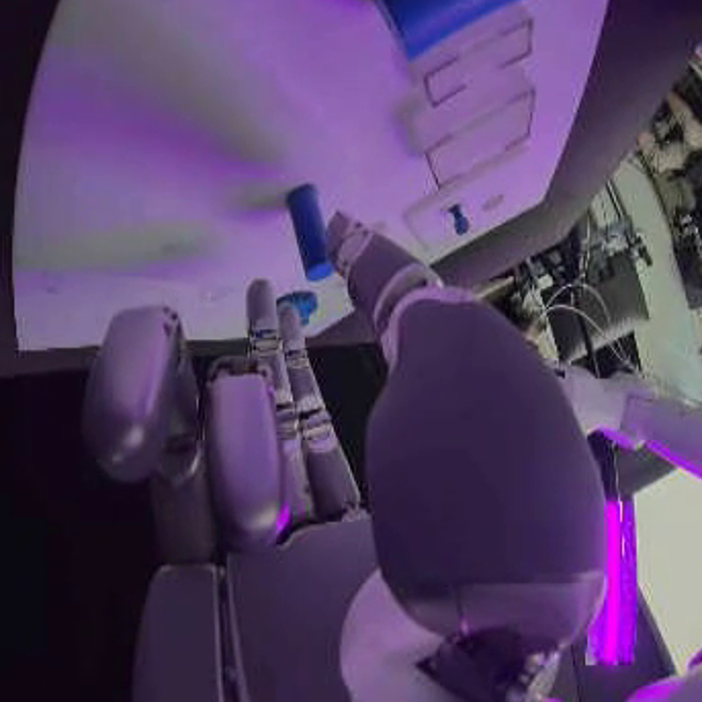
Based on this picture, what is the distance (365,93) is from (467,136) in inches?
2.56

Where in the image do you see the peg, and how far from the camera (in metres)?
(308, 234), 0.131 metres

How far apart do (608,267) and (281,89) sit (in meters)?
1.68

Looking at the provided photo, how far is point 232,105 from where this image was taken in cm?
8.3

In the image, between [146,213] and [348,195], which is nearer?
[146,213]

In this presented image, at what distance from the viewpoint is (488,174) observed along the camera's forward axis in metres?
0.19

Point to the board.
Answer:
(193, 72)

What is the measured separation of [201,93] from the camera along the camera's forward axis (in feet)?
0.24

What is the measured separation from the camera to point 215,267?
6.72 inches

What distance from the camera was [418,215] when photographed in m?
0.22

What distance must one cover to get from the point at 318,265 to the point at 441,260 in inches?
10.71

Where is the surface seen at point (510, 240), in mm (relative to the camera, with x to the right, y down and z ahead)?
(257, -146, 388)

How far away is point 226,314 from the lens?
0.24 m

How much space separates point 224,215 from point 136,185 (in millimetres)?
50

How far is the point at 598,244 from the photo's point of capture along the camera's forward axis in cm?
104.4

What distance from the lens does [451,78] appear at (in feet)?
0.30

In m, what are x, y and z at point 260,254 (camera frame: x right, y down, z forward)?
(-0.062, -0.053, 0.181)

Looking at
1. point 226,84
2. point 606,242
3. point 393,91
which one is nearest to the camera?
point 226,84
